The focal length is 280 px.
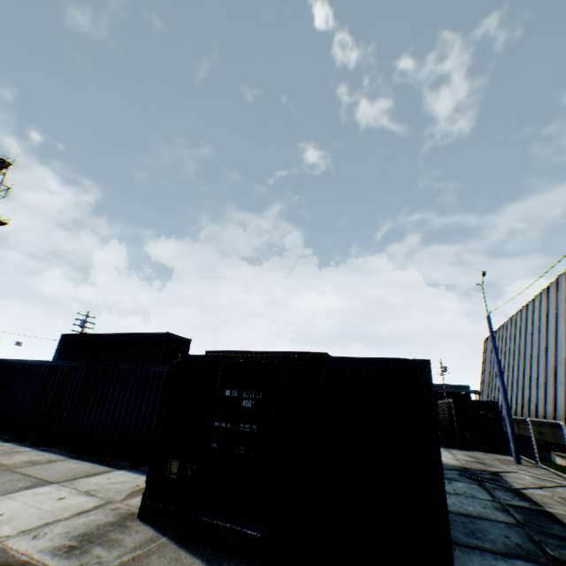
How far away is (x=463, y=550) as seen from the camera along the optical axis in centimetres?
502

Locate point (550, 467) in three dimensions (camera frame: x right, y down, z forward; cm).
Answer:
(1360, 937, 1438)

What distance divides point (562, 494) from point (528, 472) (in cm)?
378

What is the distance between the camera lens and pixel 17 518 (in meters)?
4.90

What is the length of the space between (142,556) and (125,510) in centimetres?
186

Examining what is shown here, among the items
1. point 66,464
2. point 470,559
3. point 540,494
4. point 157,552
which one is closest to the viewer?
point 157,552

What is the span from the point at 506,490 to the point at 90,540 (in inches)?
458

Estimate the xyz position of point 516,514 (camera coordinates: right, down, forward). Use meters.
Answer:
(5.84, 5.77, 7.06)

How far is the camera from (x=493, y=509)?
7.25 m

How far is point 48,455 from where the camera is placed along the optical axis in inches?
358

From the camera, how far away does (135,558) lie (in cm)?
404

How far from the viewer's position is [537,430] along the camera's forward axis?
19484 millimetres

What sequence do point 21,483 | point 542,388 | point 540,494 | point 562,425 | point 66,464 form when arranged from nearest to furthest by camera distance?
1. point 21,483
2. point 66,464
3. point 540,494
4. point 562,425
5. point 542,388

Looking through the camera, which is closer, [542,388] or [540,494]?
[540,494]

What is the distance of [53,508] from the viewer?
5371 millimetres

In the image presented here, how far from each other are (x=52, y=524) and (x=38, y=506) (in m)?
1.05

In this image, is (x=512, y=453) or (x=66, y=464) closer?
(x=66, y=464)

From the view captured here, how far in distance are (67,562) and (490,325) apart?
20245 mm

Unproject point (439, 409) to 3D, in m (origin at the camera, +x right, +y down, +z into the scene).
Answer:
(15.34, 12.32, 27.66)

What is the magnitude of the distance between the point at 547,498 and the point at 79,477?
13.5 metres

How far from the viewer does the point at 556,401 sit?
56.7ft

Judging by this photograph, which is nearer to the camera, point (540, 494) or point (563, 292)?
point (540, 494)

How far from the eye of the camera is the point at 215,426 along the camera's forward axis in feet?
17.9
